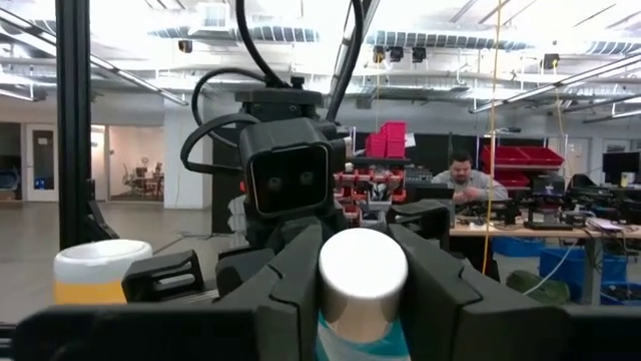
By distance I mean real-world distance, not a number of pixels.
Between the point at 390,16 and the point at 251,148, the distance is 3.99 m.
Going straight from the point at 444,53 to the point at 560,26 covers 1.30 m.
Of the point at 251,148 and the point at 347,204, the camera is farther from the point at 347,204.
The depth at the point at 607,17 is 3.55 m.
